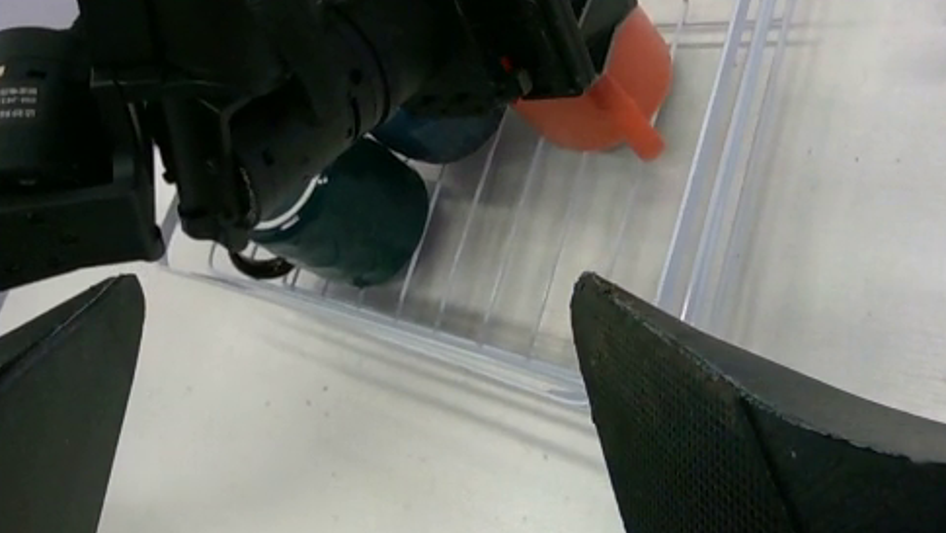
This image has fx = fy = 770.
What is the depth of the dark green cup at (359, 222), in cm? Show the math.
Physical size ≈ 8.4 cm
Endpoints: (305, 268), (416, 175)
Size in the image = √((416 − 305)² + (268 − 175)²) = 145 px
Distance from the camera = focal length × physical size / size in the image = 770 × 8.4 / 145 = 44.6 cm
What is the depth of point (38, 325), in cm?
11.5
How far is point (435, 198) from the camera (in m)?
0.483
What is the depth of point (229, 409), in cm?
52.7
